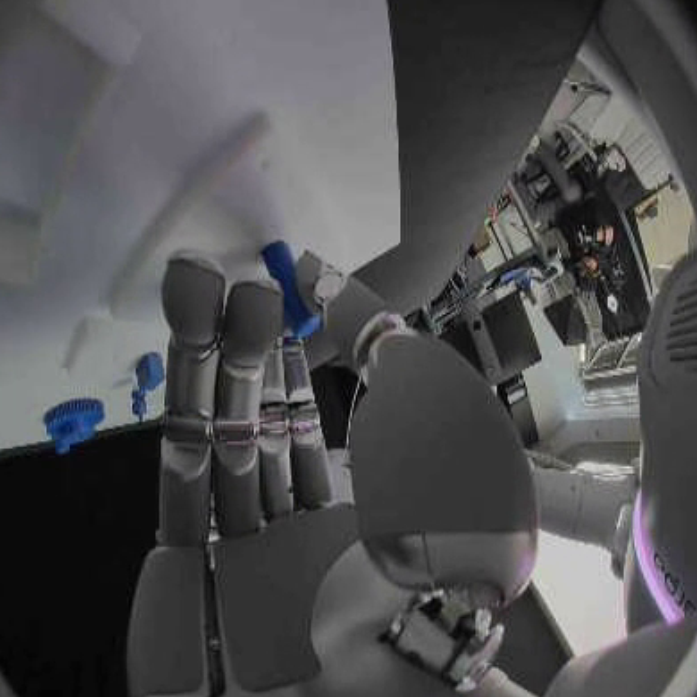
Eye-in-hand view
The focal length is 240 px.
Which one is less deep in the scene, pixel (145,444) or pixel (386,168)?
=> Pixel (386,168) is nearer.
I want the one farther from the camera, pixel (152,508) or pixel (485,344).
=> That would be pixel (485,344).
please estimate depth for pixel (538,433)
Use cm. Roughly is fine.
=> Close to 266 cm.
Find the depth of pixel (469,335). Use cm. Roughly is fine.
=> Somewhere near 109 cm.
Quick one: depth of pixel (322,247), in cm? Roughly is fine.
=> 16 cm.
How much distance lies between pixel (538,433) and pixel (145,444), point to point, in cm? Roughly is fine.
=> That's roughly 398 cm.
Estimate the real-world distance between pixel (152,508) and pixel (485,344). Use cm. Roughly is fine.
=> Approximately 142 cm.
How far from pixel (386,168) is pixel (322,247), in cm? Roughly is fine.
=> Estimated: 6 cm.
